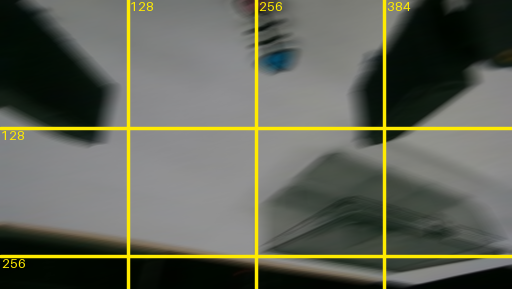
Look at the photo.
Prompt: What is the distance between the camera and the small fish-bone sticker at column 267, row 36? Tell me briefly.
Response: About 12.6 centimetres from the camera.

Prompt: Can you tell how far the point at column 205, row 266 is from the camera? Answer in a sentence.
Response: I'd estimate 167.7 centimetres.

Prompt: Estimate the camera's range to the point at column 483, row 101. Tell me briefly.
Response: Somewhere near 16.7 centimetres.

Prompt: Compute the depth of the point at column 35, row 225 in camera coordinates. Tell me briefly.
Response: Somewhere near 34.1 centimetres.

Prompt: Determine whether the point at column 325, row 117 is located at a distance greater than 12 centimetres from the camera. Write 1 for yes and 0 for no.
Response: 1

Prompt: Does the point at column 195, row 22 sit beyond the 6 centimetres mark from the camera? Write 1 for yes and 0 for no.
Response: 1

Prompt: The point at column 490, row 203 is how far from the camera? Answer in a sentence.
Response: It's roughly 27.9 centimetres from the lens.

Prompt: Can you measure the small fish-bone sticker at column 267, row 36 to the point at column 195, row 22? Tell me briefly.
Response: Approximately 3.7 centimetres.

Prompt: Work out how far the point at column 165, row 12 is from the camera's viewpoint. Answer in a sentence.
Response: I'd say 12.5 centimetres.

